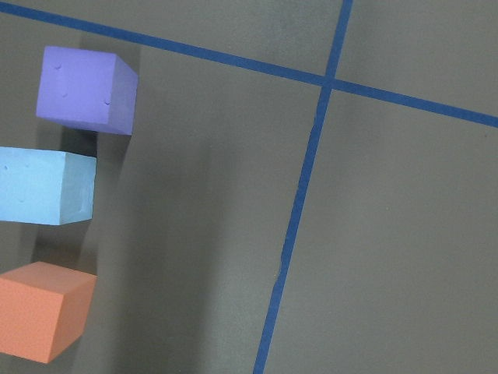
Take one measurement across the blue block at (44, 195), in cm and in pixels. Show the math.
Actual size ≈ 6.0 cm
Opposite edges: (43, 224), (48, 150)
Apparent size = √((48 - 43)² + (224 - 150)²) = 74 px
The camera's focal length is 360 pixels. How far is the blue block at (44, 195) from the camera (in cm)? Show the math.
Depth = focal length × actual size / apparent size = 360 × 6.0 / 74 = 29.2 cm
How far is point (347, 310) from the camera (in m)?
0.355
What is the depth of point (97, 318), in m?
0.356
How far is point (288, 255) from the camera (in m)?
0.356
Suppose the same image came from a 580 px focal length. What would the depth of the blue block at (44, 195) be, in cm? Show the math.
Depth = focal length × actual size / apparent size = 580 × 6.0 / 74 = 47.0 cm
